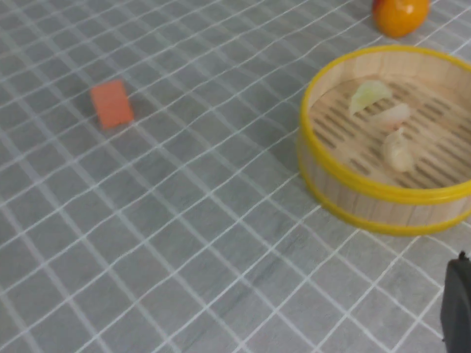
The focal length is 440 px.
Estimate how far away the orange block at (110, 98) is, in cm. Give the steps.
Actual span ≈ 5.1 cm
Edges: (105, 83), (118, 124)
Span in the image = √((118 - 105)² + (124 - 83)²) = 43 px
Distance = focal length · actual span / span in the image = 440 · 5.1 / 43 = 52.2 cm
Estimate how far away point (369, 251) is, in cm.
43.6
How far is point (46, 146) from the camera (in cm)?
52.7
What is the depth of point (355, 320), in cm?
39.1
